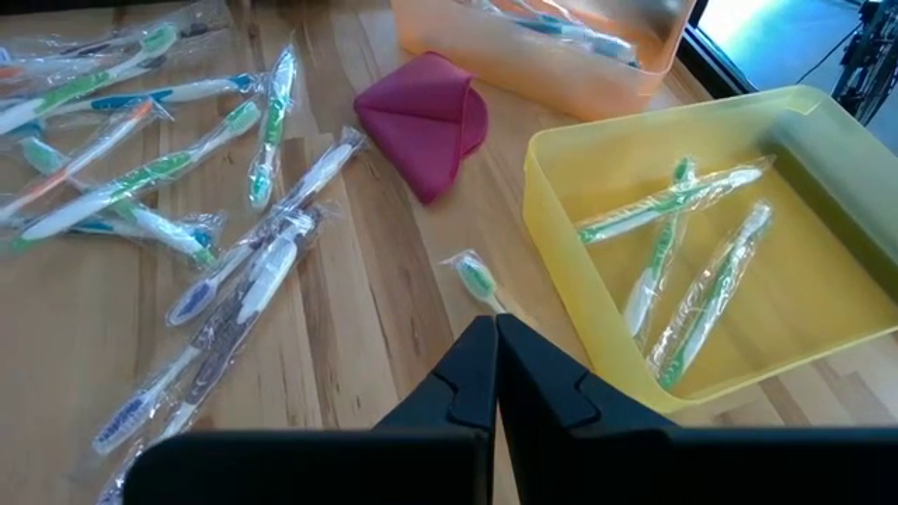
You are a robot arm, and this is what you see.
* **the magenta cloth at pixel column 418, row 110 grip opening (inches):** 4
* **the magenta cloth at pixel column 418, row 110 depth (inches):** 15
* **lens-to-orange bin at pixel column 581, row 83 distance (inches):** 15
